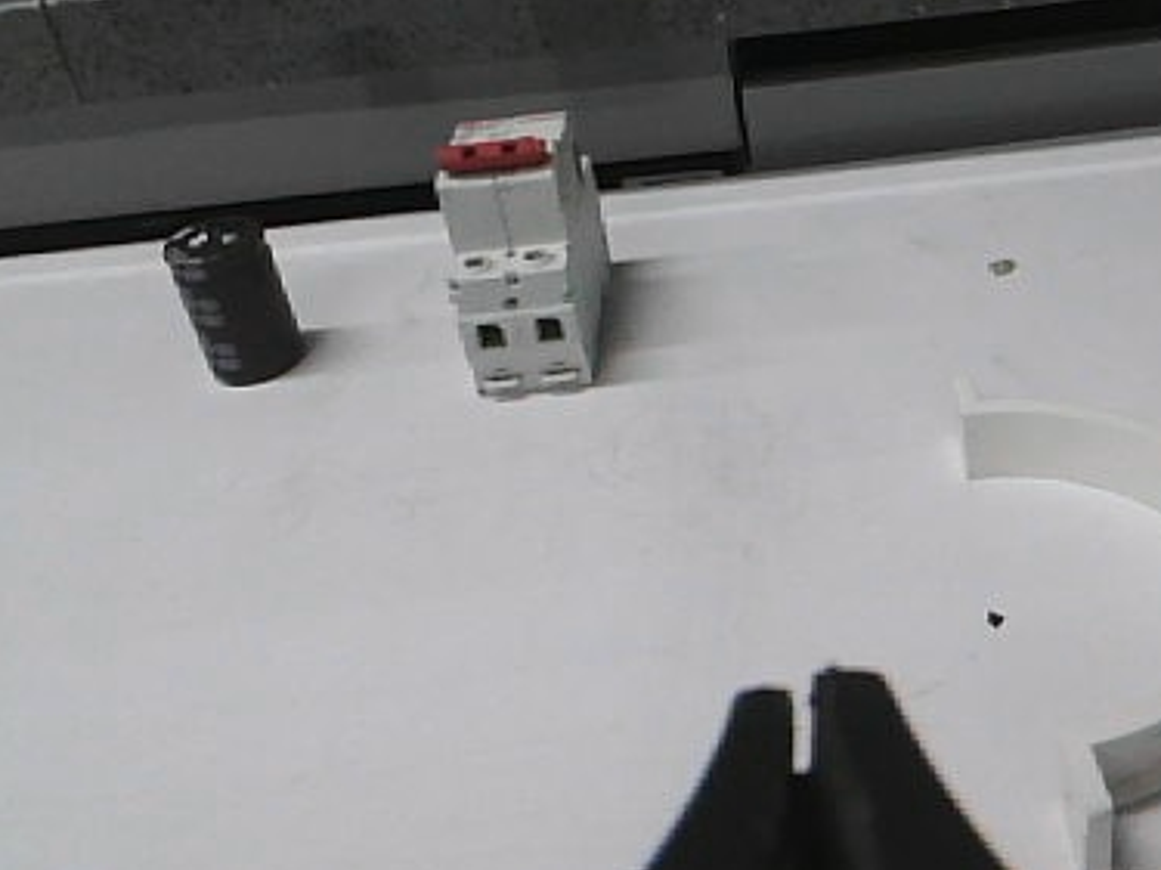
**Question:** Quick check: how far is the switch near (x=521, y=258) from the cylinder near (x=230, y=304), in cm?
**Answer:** Best guess: 9.8 cm.

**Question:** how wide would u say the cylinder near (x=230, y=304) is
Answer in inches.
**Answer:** 1.1 in wide.

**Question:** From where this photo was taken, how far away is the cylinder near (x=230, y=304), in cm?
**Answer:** Its depth is about 47.1 cm.

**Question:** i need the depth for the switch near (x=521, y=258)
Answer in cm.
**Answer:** I'd estimate 44.7 cm.

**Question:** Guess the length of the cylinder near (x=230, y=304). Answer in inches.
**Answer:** Probably 2.1 in.

